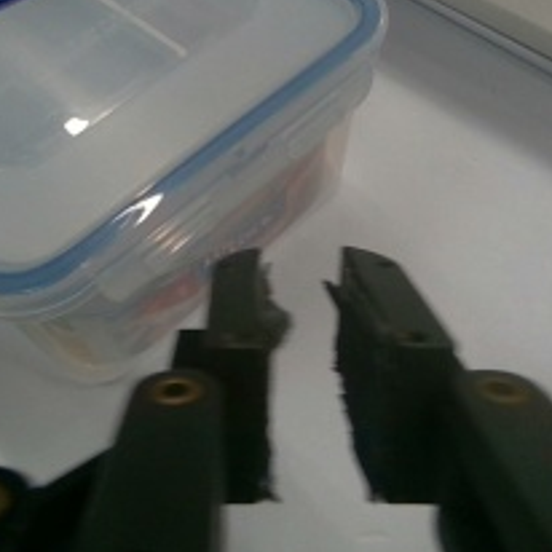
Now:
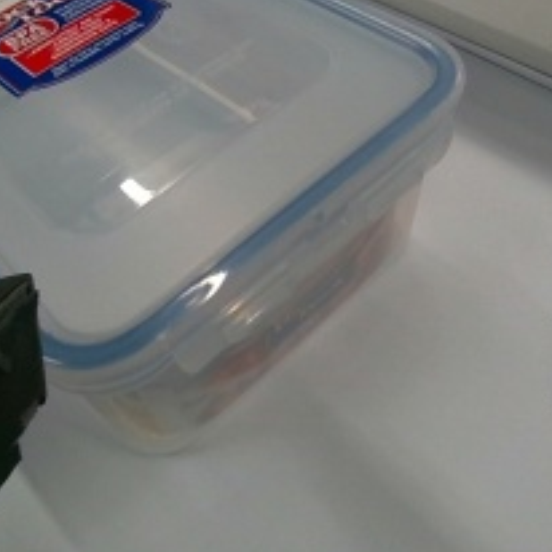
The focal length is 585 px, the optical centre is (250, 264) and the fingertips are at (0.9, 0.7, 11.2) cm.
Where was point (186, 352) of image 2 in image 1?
[110, 280]
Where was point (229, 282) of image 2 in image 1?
[150, 215]
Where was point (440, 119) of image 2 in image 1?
[363, 60]
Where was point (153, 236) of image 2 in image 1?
[80, 170]
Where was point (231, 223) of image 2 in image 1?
[156, 158]
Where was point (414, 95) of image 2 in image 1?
[338, 36]
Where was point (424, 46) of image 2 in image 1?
out of view
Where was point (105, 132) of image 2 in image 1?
[36, 65]
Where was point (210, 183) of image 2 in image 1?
[139, 117]
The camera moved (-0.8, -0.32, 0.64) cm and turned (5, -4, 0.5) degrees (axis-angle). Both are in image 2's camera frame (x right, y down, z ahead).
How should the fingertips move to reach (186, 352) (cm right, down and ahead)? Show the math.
Match in image 1: (110, 280)
Lens distortion: small
With the camera's turn undone = (110, 280) rotated by (-5, 4, -0.5) degrees = (152, 332)
Parallax in x = 152 − 186 = -34 px
Pixels from centre = 152 − 250 = -98 px
Depth = (focal length × move right − pixels from centre × move ahead) ÷ parallax = (585 × (-0.8) − (-98) × 0.64) ÷ (-34) = (-468 − (-62.72)) ÷ (-34) = -405.28 ÷ (-34) = 11.9 cm
Right of the camera = (x − centre x) × depth ÷ focal length = (186 − 250) × 11.9 ÷ 585 = -1.3 cm
Down from the camera = (y − centre y) × depth ÷ focal length = (352 − 264) × 11.9 ÷ 585 = 1.8 cm
Offset = (right, down, depth) − fingertips = (-1.3, 1.8, 11.9) − (0.9, 0.7, 11.2) = (-2.2, 1.1, 0.7) cm
Is that point where the fingertips would close? maybe
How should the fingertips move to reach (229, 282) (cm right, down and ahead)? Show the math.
Match in image 1: (150, 215)
Lens distortion: small
With the camera's turn undone = (150, 215) rotated by (-5, 4, -0.5) degrees = (192, 267)
Parallax in x = 192 − 229 = -37 px
Pixels from centre = 192 − 250 = -58 px
Depth = (focal length × move right − pixels from centre × move ahead) ÷ parallax = (585 × (-0.8) − (-58) × 0.64) ÷ (-37) = (-468 − (-37.12)) ÷ (-37) = -430.88 ÷ (-37) = 11.6 cm
Right of the camera = (x − centre x) × depth ÷ focal length = (229 − 250) × 11.6 ÷ 585 = -0.4 cm
Down from the camera = (y − centre y) × depth ÷ focal length = (282 − 264) × 11.6 ÷ 585 = 0.4 cm
Offset = (right, down, depth) − fingertips = (-0.4, 0.4, 11.6) − (0.9, 0.7, 11.2) = (-1.3, -0.3, 0.4) cm
Is that point where the fingertips would close? yes
